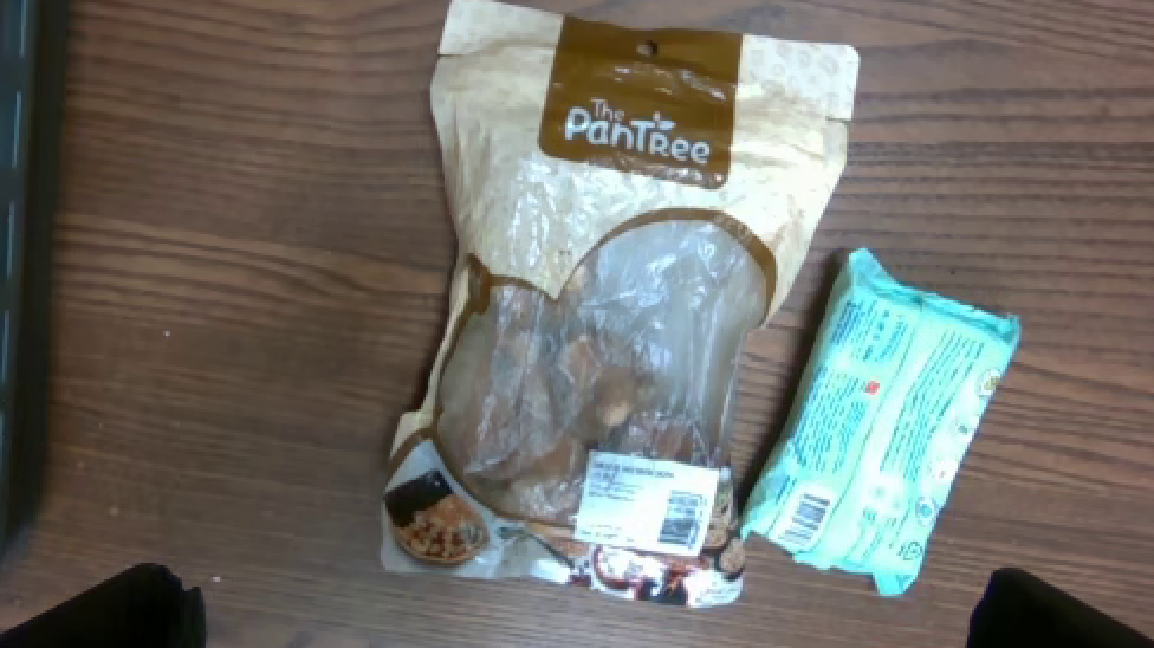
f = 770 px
- With x increasing toward the image's left edge, which of the beige Pantree snack pouch or the teal packet seen at <913, 351> has the larger x? Format: JSON
- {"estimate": "the beige Pantree snack pouch"}
- In image pixels, stepping by dx = x of the teal packet seen at <913, 351> minus x of the beige Pantree snack pouch moves you which way, right or left? Format: JSON
- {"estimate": "right"}
